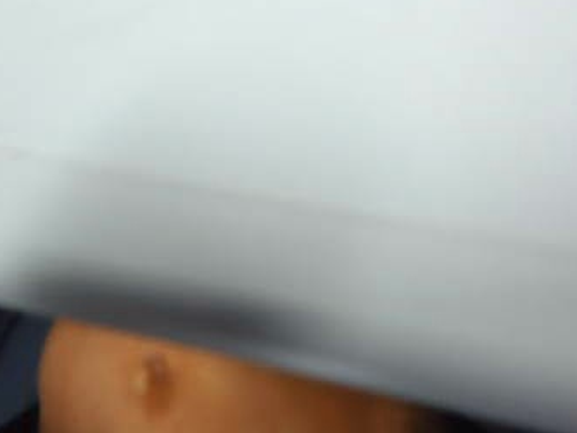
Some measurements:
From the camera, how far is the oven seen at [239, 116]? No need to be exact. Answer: roughly 7 cm
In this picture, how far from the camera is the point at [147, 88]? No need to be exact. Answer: roughly 7 cm
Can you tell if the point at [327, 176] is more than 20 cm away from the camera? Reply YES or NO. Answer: NO
